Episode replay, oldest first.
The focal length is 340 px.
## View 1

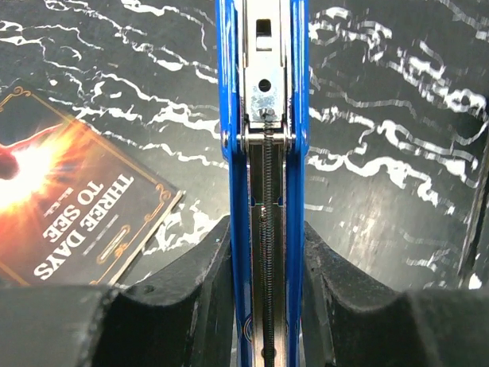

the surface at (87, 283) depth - 30.3 centimetres
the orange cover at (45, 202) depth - 32.6 centimetres
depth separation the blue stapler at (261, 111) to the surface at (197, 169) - 23.4 centimetres
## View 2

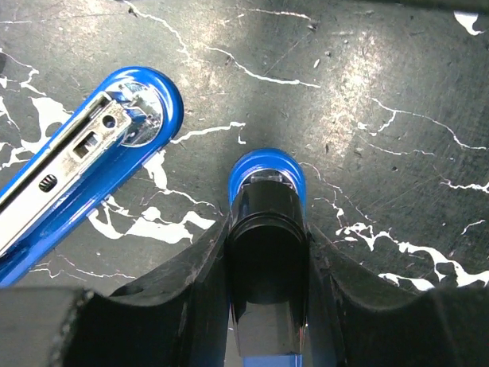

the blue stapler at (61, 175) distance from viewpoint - 14.4 centimetres
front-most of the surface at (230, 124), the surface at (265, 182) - The surface at (265, 182)
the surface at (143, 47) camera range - 15.6 centimetres
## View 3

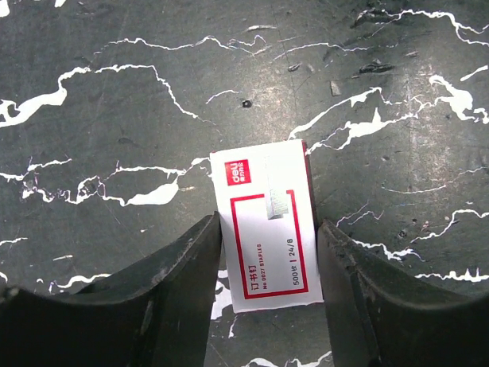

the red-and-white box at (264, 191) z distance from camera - 14.0 centimetres
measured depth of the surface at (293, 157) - 13.7 centimetres
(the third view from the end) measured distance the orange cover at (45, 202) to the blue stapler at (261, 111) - 29.0 centimetres
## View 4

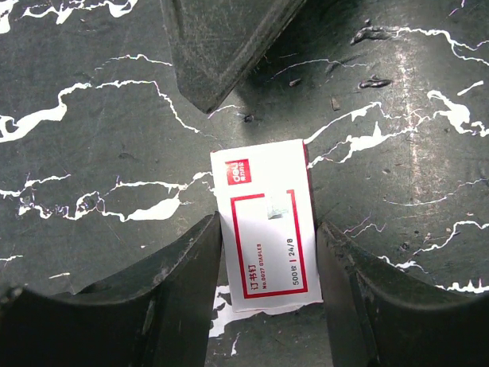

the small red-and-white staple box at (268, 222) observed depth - 14.3 centimetres
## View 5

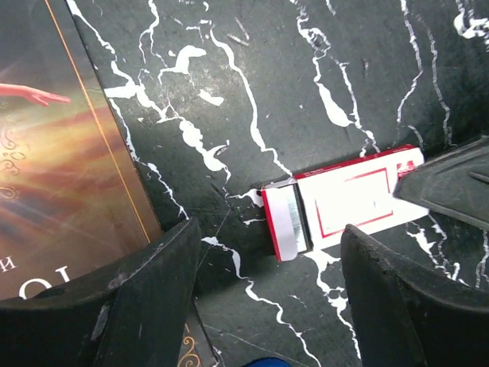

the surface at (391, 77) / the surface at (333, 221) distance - 8.7 centimetres
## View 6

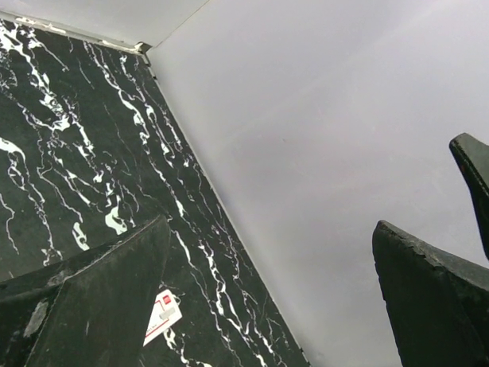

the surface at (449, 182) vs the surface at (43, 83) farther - The surface at (449, 182)
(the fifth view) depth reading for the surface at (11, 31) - 13.6 centimetres
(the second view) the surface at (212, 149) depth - 16.7 centimetres
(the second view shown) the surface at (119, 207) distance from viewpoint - 17.6 centimetres
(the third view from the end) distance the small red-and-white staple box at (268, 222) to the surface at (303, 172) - 2.5 centimetres
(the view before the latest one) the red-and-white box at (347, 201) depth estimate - 17.5 centimetres
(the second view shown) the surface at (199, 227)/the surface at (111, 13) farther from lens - The surface at (199, 227)
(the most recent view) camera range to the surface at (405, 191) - 55.0 centimetres
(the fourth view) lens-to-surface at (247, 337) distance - 15.8 centimetres
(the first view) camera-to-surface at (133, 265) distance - 31.9 centimetres
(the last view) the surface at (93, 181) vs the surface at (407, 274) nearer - The surface at (407, 274)
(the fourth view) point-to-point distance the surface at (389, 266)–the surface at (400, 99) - 8.3 centimetres
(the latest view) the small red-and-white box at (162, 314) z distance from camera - 40.8 centimetres
